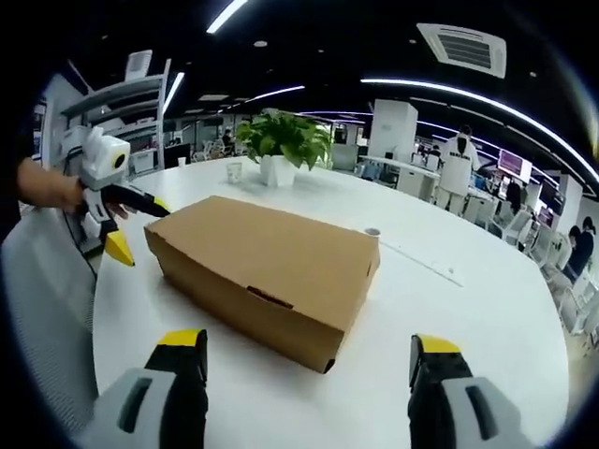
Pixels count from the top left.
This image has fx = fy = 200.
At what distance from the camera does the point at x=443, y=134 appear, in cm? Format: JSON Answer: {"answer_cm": 453.0}
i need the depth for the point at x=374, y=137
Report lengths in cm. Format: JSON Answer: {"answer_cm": 466.9}
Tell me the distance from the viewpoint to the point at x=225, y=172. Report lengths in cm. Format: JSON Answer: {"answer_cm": 98.0}
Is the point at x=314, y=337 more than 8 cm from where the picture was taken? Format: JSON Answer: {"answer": true}
